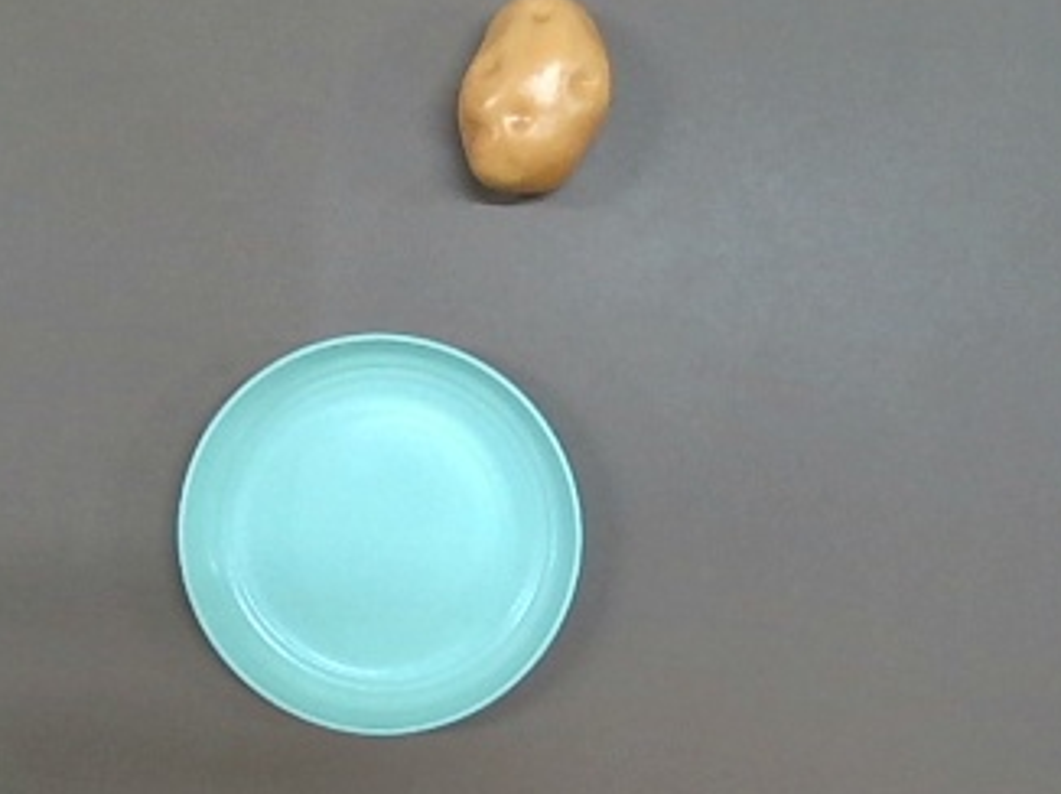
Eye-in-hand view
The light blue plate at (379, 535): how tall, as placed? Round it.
about 2 cm
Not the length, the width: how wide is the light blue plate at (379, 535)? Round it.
about 20 cm
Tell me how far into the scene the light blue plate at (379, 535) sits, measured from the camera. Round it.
about 63 cm
